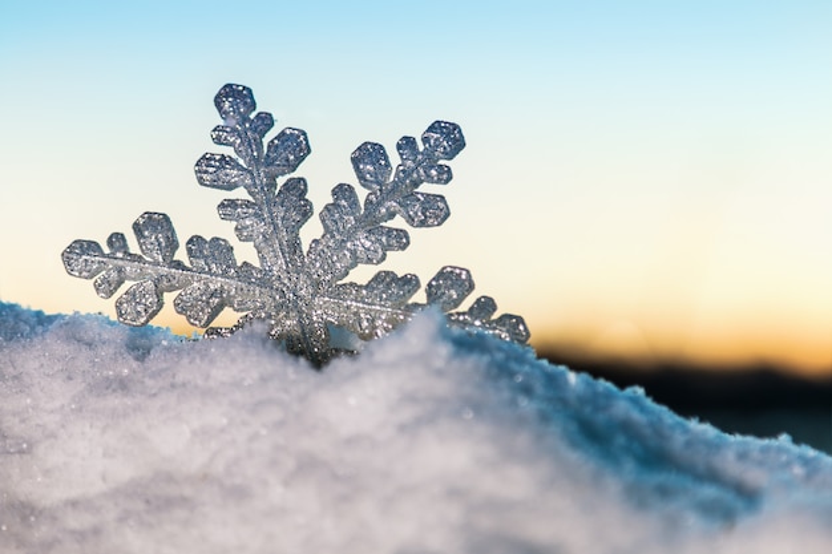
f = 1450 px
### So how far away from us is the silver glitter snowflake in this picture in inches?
9.8 in

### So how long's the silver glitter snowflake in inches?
3.1 in

